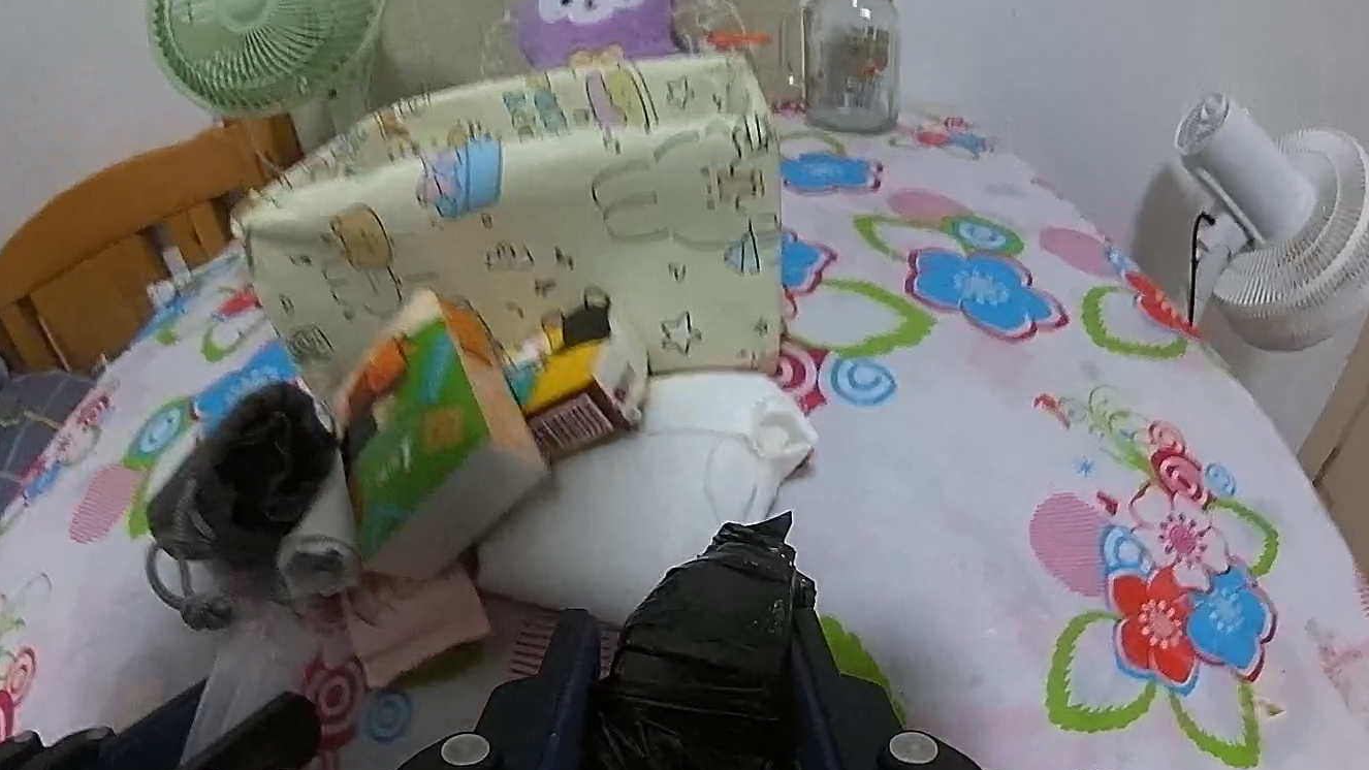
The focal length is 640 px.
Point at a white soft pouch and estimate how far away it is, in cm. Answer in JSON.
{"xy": [651, 494], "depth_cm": 16.9}
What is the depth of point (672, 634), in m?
0.112
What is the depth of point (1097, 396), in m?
0.218
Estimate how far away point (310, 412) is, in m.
0.202
